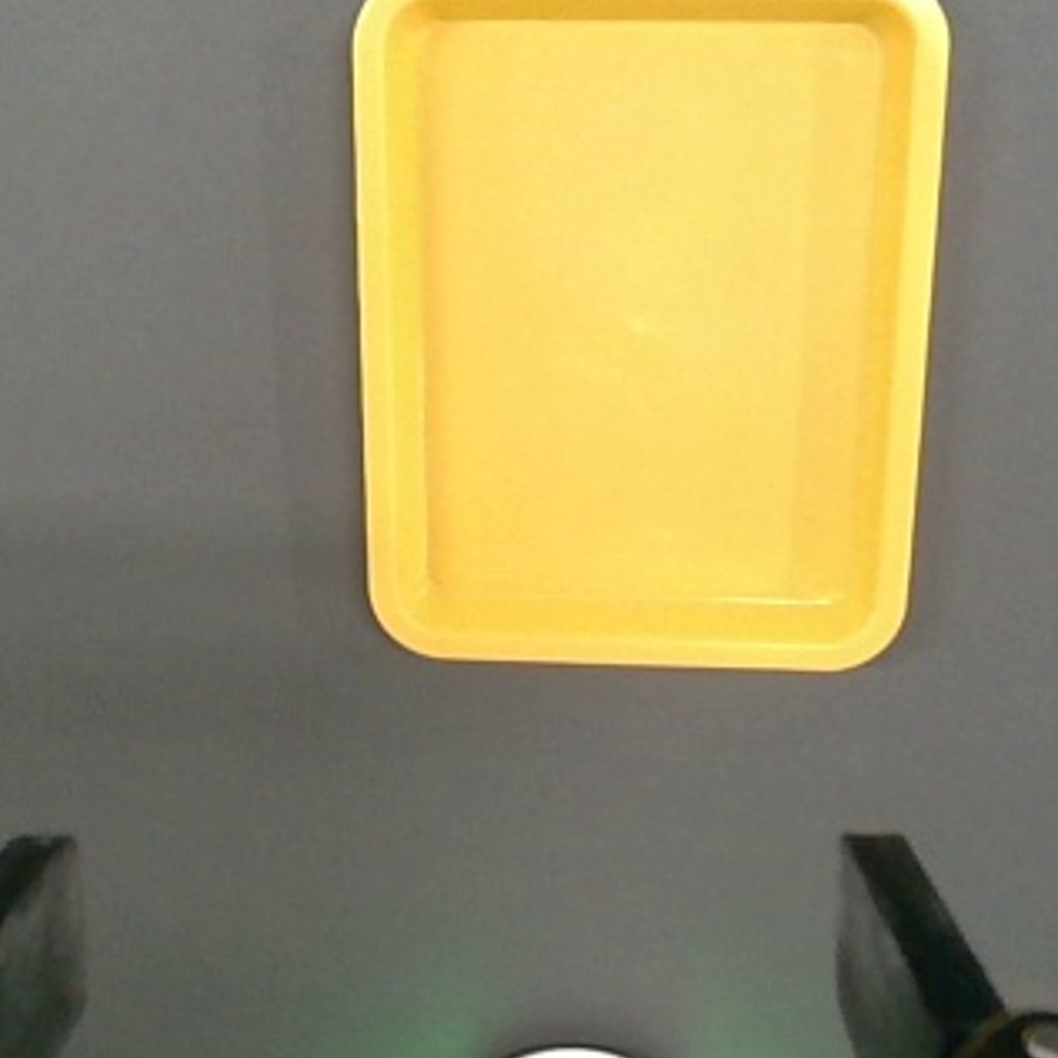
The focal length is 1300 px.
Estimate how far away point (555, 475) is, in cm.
65.4
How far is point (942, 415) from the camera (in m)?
0.634
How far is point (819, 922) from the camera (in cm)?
70.6
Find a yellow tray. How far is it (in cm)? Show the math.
Position in the image: (649, 185)
Endpoints: (361, 310), (925, 318)
Span in pixels = sqrt((925 - 361)**2 + (318 - 310)**2) = 564 px
Physical span ~ 26.4 cm
Distance = focal length * physical span / span in pixels = 1300 * 26.4 / 564 = 60.9 cm
